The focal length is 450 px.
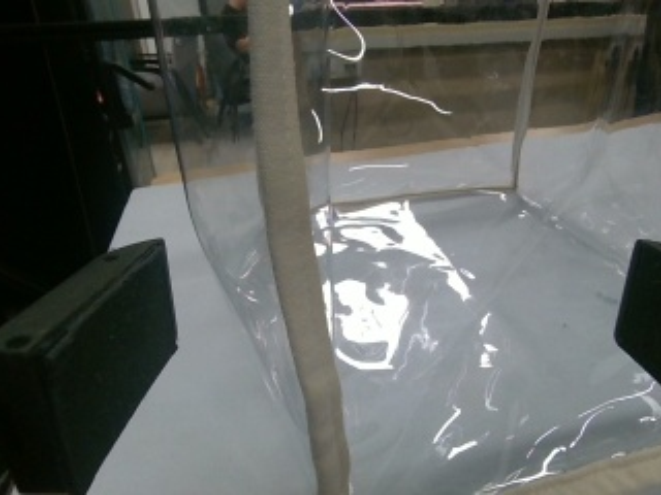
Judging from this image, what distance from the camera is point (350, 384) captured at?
197 mm

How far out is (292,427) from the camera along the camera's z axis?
18.2 cm

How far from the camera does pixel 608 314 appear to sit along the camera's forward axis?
22.7 centimetres

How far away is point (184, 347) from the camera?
0.743 ft

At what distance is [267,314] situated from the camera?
0.236m

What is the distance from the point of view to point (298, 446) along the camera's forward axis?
0.175 metres

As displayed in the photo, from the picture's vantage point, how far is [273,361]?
0.213 meters

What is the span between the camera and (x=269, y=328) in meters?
0.230
